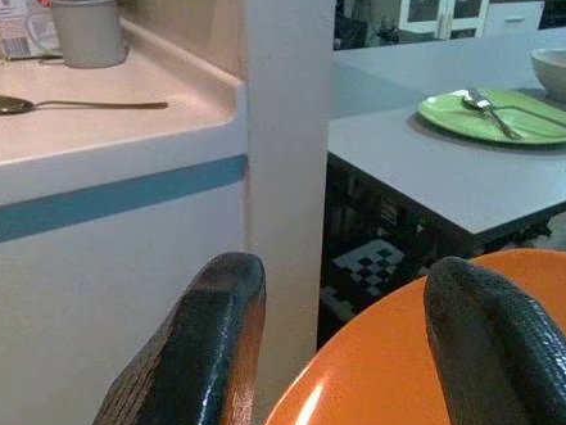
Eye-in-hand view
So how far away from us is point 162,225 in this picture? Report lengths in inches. 20.6 in
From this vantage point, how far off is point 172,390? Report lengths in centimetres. 6.1 cm
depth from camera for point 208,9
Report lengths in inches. 20.6 in
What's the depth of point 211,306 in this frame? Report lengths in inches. 3.0 in
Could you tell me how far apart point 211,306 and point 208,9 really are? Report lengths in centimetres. 49.9 cm
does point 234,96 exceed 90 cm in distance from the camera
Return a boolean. false
